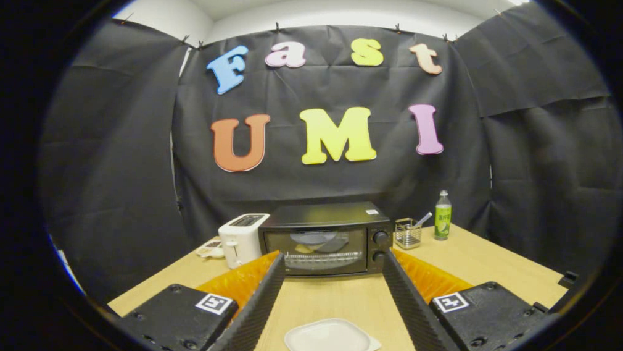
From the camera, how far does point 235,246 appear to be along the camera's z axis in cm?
50.3

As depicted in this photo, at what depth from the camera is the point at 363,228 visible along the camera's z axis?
1.459 feet

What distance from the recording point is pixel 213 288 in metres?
0.082

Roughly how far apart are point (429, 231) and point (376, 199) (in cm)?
29.4

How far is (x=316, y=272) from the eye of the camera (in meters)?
0.480

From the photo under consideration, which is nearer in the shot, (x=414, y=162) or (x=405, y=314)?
(x=405, y=314)

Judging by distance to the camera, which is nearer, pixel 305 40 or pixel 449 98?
pixel 449 98

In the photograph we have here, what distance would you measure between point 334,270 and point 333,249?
8.1cm

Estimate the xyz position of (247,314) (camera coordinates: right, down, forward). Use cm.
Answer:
(-3.2, 7.2, 6.5)

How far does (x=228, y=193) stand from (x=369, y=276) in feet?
2.463

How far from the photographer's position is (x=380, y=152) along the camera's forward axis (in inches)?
34.63

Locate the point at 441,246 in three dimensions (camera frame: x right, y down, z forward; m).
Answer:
(0.429, 0.279, 0.517)

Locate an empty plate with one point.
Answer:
(328, 342)

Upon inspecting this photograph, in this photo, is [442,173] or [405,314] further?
[442,173]

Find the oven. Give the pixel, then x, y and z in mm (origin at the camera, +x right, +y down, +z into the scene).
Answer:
(324, 237), at (29, 168, 450)

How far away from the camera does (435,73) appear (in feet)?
2.733

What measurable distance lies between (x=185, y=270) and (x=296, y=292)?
0.391m

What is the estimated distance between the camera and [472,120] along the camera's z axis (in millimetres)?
792

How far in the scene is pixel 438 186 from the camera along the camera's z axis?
0.841m
